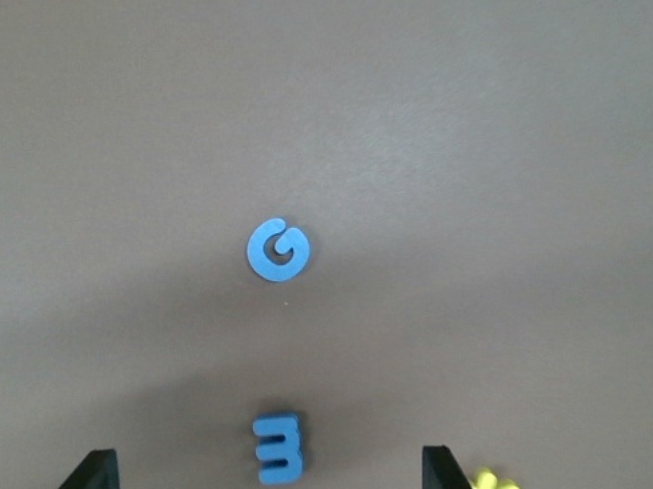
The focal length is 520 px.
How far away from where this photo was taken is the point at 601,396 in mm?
290

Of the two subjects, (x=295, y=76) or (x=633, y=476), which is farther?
(x=633, y=476)

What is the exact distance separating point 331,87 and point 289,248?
0.287ft

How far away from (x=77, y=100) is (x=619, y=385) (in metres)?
0.33

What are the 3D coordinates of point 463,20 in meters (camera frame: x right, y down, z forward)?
(0.071, -0.116, 0.275)

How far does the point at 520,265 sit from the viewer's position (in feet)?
0.93

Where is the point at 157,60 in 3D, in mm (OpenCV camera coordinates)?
(-88, -96, 270)

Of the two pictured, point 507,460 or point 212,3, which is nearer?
point 212,3

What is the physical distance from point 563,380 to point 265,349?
16.7 centimetres

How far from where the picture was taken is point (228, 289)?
10.95 inches

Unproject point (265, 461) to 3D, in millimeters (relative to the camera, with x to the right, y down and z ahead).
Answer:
(-34, 121, 280)

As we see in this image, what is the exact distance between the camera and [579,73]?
0.28 metres

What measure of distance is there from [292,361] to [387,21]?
18.7 centimetres

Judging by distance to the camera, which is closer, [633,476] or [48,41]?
[48,41]

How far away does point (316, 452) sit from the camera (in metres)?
0.28

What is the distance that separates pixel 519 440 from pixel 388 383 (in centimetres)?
8.2

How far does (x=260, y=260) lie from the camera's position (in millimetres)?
267

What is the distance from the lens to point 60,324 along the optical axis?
276 mm

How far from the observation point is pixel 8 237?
0.27 metres

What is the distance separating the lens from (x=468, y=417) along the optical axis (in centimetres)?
28.8

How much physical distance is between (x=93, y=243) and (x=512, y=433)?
255mm
